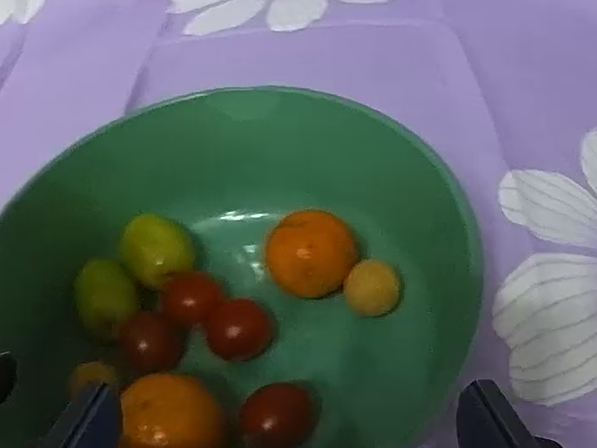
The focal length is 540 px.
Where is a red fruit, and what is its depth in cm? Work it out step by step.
Position in the image: (278, 415)
Edge pixels: (238, 417), (315, 417)
Span in pixels = 315 - 238 = 77 px
Physical span: about 3.1 cm
Distance = focal length * physical span / span in pixels = 540 * 3.1 / 77 = 21.7 cm
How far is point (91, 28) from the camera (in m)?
0.489
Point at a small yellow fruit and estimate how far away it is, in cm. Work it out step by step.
Position in the image: (371, 285)
Edge pixels: (343, 288), (400, 288)
Span in pixels = 400 - 343 = 57 px
Physical span: about 2.6 cm
Distance = focal length * physical span / span in pixels = 540 * 2.6 / 57 = 24.6 cm
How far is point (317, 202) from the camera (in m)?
0.272
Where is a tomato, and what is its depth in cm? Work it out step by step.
Position in the image: (235, 329)
Edge pixels: (204, 329), (272, 329)
Span in pixels = 272 - 204 = 68 px
Physical span: about 3.1 cm
Distance = focal length * physical span / span in pixels = 540 * 3.1 / 68 = 24.6 cm
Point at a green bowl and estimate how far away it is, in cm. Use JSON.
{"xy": [220, 163], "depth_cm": 27.7}
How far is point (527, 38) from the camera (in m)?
0.420
